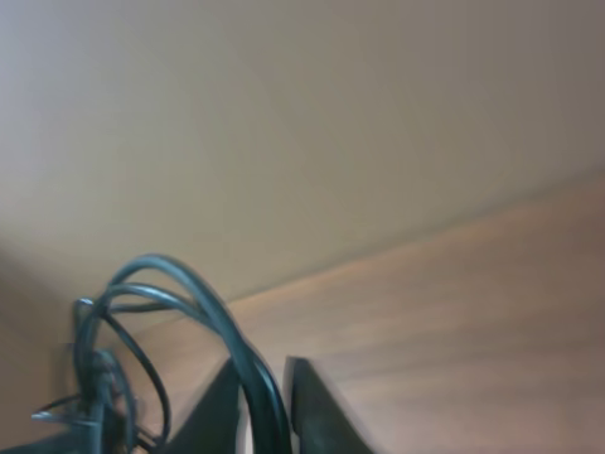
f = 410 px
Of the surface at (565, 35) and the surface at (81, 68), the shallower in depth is the surface at (565, 35).
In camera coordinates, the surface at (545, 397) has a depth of 16.1 inches.
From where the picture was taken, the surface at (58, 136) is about 26.2 inches away.
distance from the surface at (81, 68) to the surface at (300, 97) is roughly 13.1 inches
